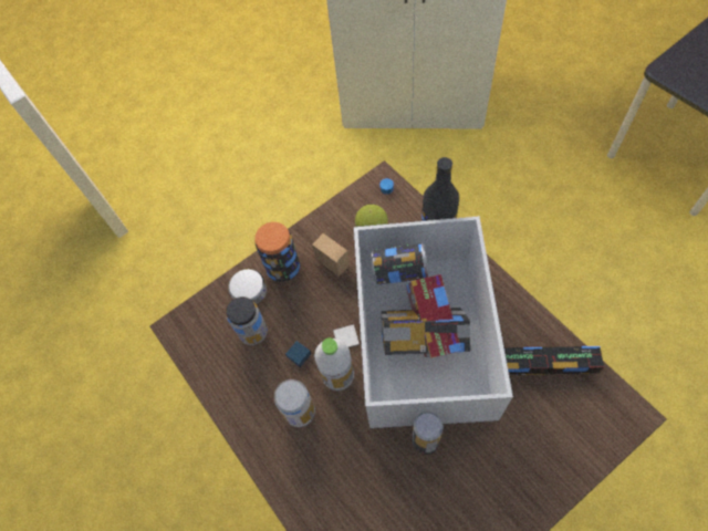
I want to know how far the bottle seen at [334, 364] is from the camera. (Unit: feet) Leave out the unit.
3.8
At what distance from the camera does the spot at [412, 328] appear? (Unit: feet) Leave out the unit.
3.9
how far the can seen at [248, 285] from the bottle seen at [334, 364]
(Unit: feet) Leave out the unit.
1.1
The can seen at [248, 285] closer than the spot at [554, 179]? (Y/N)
Y
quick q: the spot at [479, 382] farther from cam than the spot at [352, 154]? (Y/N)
N
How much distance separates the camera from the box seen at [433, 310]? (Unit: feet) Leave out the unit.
4.0
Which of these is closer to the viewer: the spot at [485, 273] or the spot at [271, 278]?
spot at [485, 273]
